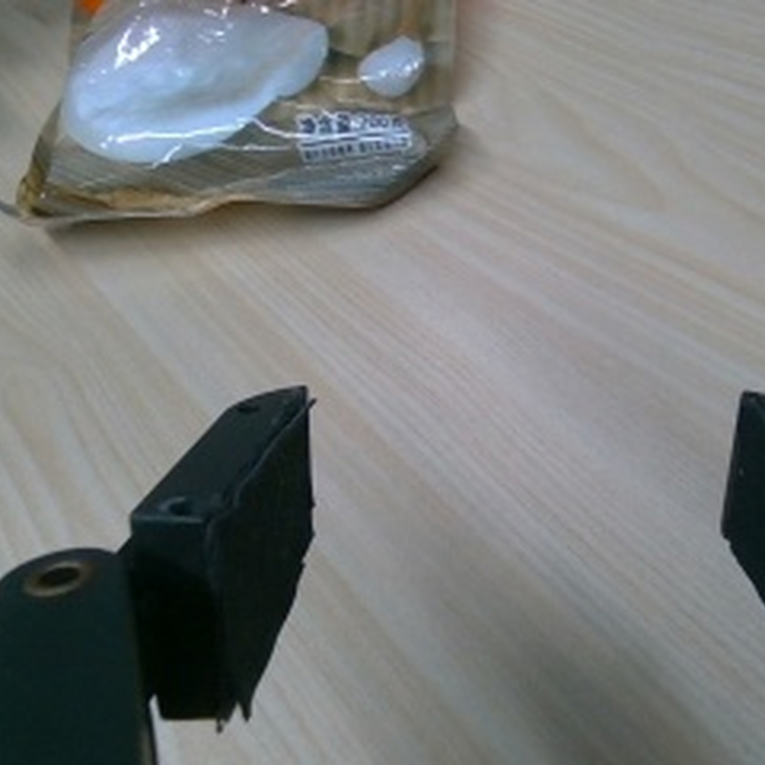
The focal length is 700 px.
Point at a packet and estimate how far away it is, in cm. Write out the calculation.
Position in the image: (256, 100)
Opposite edges: (55, 111), (451, 111)
Size in the image = 451 - 55 = 396 px
True size: about 12.8 cm
Depth = focal length * true size / size in the image = 700 * 12.8 / 396 = 22.6 cm
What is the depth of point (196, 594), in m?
0.067
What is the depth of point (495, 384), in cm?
17.0
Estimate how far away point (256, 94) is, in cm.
21.5
